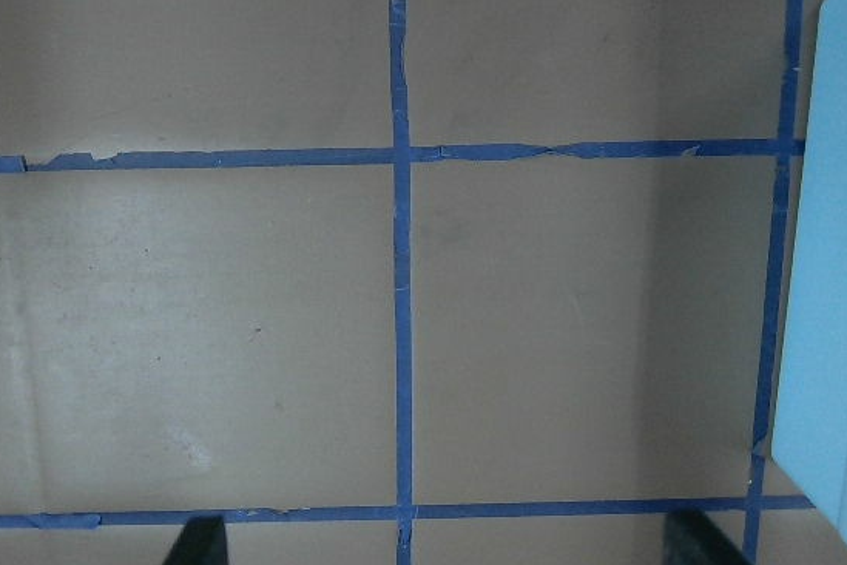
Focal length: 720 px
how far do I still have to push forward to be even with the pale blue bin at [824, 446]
Roughly 9.9 in.

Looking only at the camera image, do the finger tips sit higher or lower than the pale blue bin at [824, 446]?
Lower.

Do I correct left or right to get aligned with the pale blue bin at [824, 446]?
Right.

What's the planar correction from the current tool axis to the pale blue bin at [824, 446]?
Right by 9.5 in and down by 2.9 in.

